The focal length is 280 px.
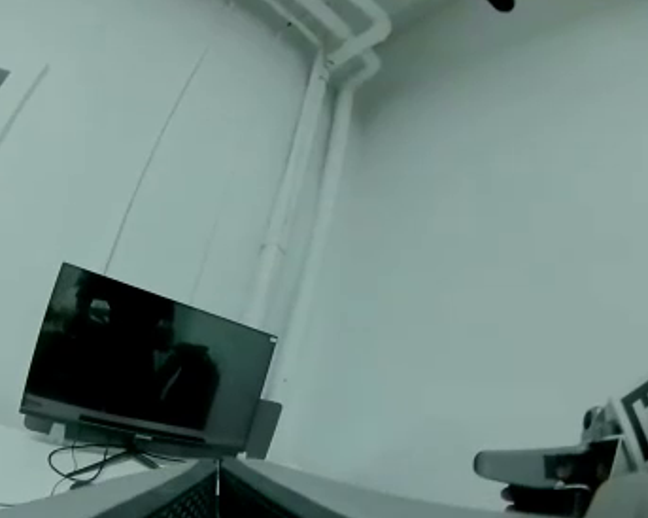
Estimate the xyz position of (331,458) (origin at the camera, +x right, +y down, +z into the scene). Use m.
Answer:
(0.077, 0.765, 0.979)

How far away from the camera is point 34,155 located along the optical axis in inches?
22.67

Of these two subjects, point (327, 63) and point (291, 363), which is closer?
point (291, 363)

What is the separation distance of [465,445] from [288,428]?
0.66 metres

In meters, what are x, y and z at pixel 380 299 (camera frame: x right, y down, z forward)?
(0.238, 0.163, 1.231)

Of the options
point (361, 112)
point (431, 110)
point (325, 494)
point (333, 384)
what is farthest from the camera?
point (361, 112)

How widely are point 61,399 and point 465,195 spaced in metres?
1.49

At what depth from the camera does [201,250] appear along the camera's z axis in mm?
944

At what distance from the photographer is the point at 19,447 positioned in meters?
0.31

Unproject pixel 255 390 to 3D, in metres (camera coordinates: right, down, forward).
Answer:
(-0.182, 0.381, 0.757)

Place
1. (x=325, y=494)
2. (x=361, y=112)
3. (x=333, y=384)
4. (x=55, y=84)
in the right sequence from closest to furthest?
1. (x=325, y=494)
2. (x=55, y=84)
3. (x=333, y=384)
4. (x=361, y=112)

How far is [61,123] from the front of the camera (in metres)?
0.65

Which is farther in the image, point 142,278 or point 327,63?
point 327,63

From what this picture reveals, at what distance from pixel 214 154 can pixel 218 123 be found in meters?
0.14

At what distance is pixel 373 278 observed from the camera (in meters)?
1.30

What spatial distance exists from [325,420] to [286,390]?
24.2 centimetres

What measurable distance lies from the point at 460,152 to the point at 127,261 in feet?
4.56

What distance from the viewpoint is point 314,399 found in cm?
117.2

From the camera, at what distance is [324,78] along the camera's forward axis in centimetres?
150.4

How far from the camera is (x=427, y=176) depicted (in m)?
1.35

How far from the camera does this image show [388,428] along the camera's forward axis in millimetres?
934

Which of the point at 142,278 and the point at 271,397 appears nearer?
the point at 142,278

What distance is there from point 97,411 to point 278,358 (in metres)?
0.70
